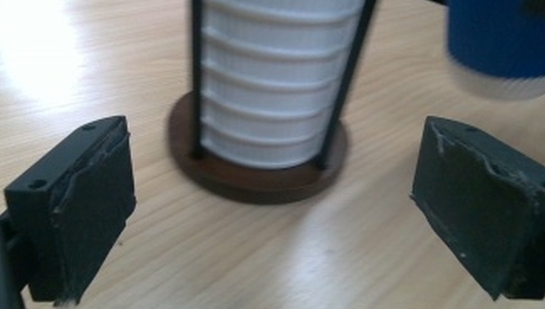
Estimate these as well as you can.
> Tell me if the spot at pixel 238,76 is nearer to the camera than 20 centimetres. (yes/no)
Yes.
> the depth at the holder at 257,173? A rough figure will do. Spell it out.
Eighteen centimetres.
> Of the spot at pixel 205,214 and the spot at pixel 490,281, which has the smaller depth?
The spot at pixel 490,281.
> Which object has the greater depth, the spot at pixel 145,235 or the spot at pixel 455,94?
The spot at pixel 455,94.
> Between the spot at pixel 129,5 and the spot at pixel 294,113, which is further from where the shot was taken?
The spot at pixel 129,5.
